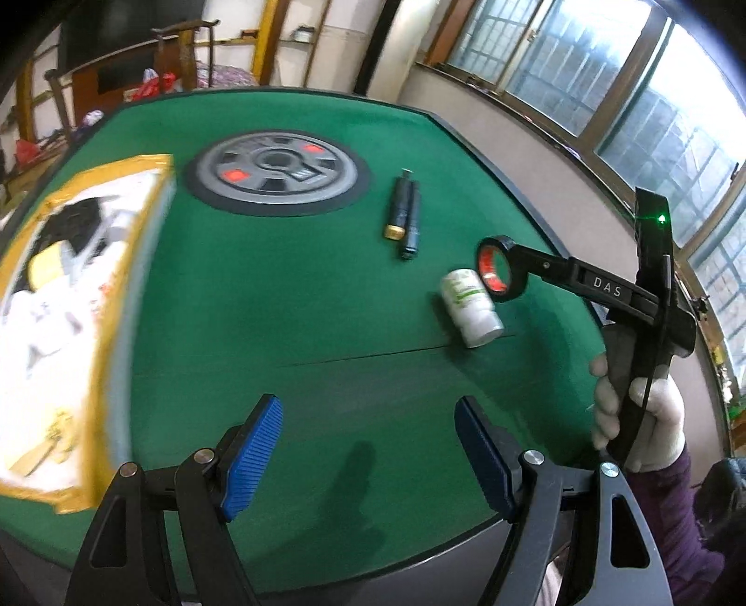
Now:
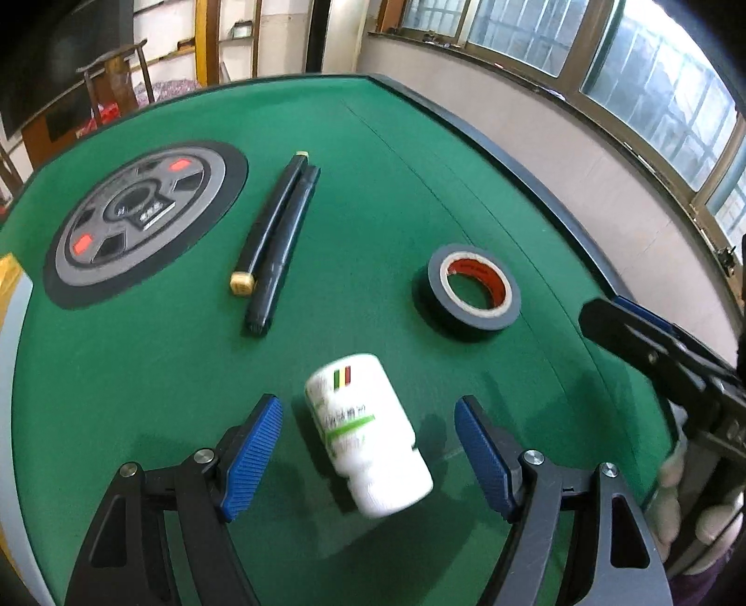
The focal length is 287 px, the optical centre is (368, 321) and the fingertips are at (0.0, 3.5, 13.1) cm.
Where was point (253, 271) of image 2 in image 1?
[403, 227]
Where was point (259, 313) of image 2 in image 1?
[409, 246]
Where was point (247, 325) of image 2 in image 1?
[400, 251]
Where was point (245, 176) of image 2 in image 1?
[370, 174]
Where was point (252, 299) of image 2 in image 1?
[400, 241]
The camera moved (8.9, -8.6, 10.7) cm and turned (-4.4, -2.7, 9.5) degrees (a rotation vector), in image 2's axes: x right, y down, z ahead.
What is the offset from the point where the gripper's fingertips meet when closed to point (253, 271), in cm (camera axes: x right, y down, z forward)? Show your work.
Match in image 1: (403, 227)
Lens distortion: small
Corrected for the turn = (403, 227) rotated by (4.4, 2.7, -9.5) degrees = (400, 196)
Disparity in x = 400 - 253 = 147 px
Pixels from centre = 400 - 368 = 32 px
Depth = (focal length * move right - pixels from centre * move ahead) / disparity = (287 * 8.9 - 32 * 10.7) / 147 = (2554.3 - 342.4) / 147 = 2211.9 / 147 = 15.0 cm
Right of the camera ~ -6.4 cm
Down from the camera ~ -2.8 cm
Offset = (right, down, depth) - fingertips = (-6.4, -2.8, 15.0) - (0.0, 3.5, 13.1) = (-6.4, -6.3, 1.9) cm
Between the fingers? no
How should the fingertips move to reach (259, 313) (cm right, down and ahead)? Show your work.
Match in image 1: (409, 246)
Lens distortion: small
Corrected for the turn = (409, 246) rotated by (4.4, 2.7, -9.5) degrees = (409, 214)
Disparity in x = 409 - 259 = 150 px
Pixels from centre = 409 - 368 = 41 px
Depth = (focal length * move right - pixels from centre * move ahead) / disparity = (287 * 8.9 - 41 * 10.7) / 150 = (2554.3 - 438.7) / 150 = 2115.6 / 150 = 14.1 cm
Right of the camera ~ -5.6 cm
Down from the camera ~ -0.4 cm
Offset = (right, down, depth) - fingertips = (-5.6, -0.4, 14.1) - (0.0, 3.5, 13.1) = (-5.6, -3.9, 1.0) cm
Between the fingers? no
